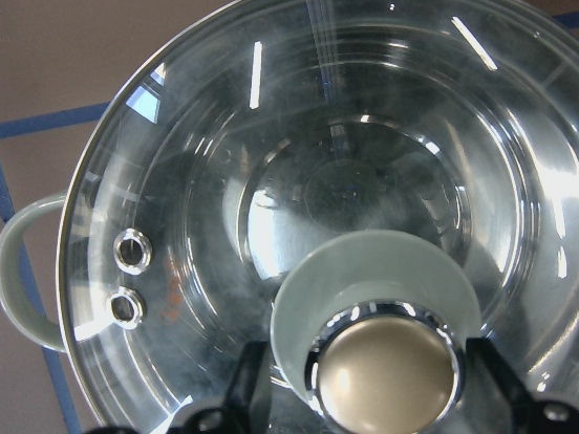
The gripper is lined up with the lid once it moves 0.079 metres right and 0.050 metres up.
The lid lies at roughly 0.241 metres from the camera.
